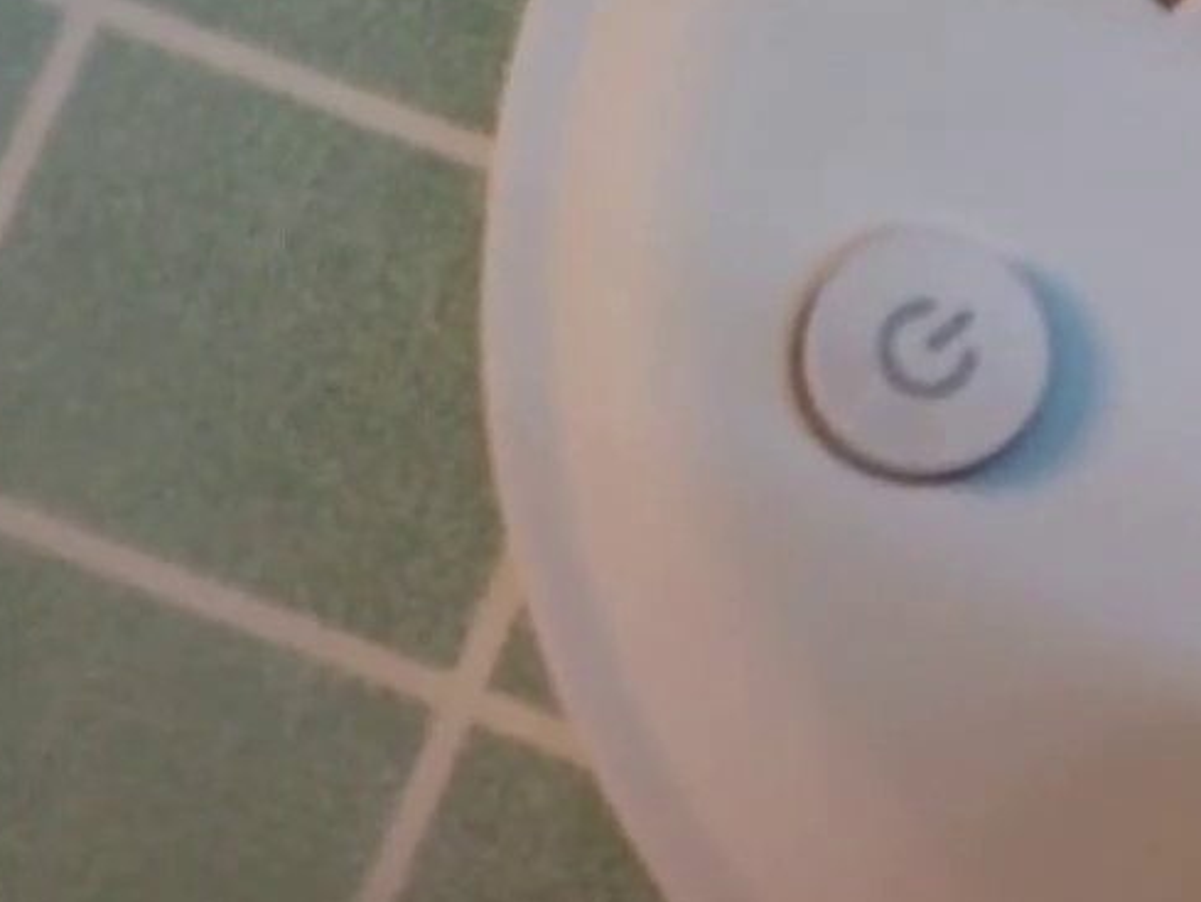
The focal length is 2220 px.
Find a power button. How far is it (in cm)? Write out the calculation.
Position in the image: (927, 335)
Edges: (923, 229), (923, 480)
Size in pixels = 480 − 229 = 251 px
True size ≈ 1.5 cm
Distance = focal length × true size ÷ size in pixels = 2220 × 1.5 ÷ 251 = 13.3 cm
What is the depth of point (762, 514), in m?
0.133
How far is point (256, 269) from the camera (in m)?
0.167
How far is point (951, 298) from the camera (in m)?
0.133
